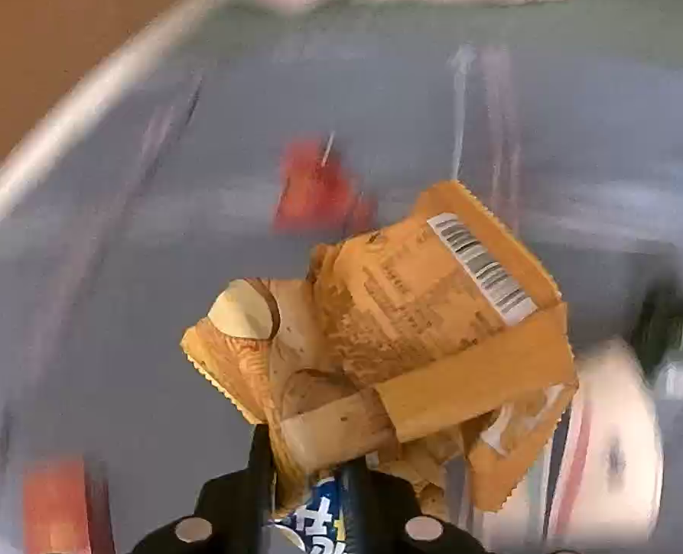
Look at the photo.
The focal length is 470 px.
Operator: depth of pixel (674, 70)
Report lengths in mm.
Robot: 392 mm
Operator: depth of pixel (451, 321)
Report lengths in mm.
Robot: 109 mm
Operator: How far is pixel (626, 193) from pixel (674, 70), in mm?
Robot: 266 mm
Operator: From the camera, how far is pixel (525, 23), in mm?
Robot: 504 mm
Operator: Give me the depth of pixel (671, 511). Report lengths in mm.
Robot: 161 mm
